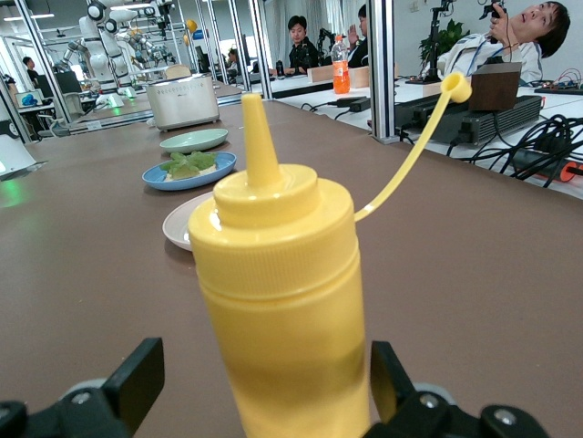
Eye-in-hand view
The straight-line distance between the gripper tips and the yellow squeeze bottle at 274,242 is 81 millimetres.
